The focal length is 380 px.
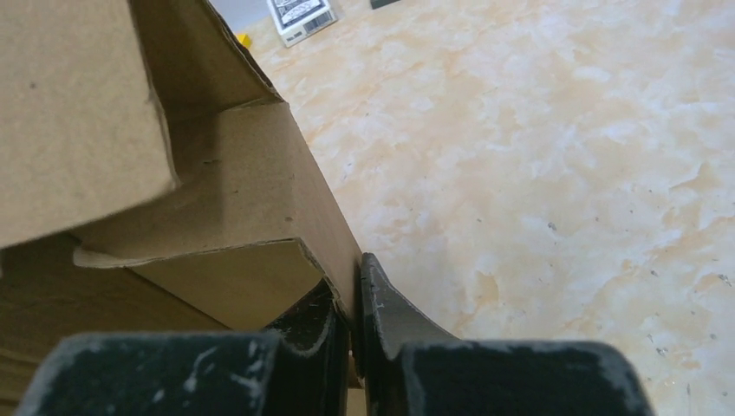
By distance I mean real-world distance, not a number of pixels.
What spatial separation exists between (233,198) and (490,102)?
259 mm

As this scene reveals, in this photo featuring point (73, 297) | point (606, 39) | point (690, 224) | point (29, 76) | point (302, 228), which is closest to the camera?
point (29, 76)

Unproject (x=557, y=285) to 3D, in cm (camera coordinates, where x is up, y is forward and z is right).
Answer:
(-4.3, 21.6, 11.0)

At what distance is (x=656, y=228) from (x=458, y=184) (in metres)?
0.119

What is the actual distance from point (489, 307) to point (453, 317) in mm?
22

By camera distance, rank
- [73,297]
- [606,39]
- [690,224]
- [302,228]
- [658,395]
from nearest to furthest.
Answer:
[302,228], [73,297], [658,395], [690,224], [606,39]

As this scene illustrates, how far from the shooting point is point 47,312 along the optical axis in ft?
0.337

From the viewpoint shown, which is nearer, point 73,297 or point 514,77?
point 73,297

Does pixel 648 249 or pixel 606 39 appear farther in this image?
pixel 606 39

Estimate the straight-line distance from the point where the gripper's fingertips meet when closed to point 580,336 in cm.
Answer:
13.7

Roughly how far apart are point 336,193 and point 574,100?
0.191 metres

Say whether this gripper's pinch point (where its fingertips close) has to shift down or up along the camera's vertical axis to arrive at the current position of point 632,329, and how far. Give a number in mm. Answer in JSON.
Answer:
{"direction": "down", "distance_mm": 42}

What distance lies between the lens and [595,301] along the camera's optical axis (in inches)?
8.08

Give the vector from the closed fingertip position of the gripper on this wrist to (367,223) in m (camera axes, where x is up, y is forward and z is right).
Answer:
(0.011, 0.129, 0.004)

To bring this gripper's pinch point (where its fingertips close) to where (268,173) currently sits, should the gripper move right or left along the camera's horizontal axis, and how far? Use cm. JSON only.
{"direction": "left", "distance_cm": 2.0}

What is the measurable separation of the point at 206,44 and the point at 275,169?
0.104ft

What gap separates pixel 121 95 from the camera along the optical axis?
60mm

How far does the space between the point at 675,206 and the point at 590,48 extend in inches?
5.80

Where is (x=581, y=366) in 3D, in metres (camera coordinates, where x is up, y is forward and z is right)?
(-0.013, 0.032, 0.018)

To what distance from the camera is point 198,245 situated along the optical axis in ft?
0.276

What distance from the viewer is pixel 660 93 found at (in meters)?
0.255

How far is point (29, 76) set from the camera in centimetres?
6.2

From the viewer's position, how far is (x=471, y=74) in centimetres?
32.0

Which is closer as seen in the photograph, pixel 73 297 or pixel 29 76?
pixel 29 76

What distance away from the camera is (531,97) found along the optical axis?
0.942ft

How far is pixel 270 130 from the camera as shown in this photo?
0.099 metres

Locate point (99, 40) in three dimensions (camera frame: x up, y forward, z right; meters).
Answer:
(0.028, 0.061, -0.044)
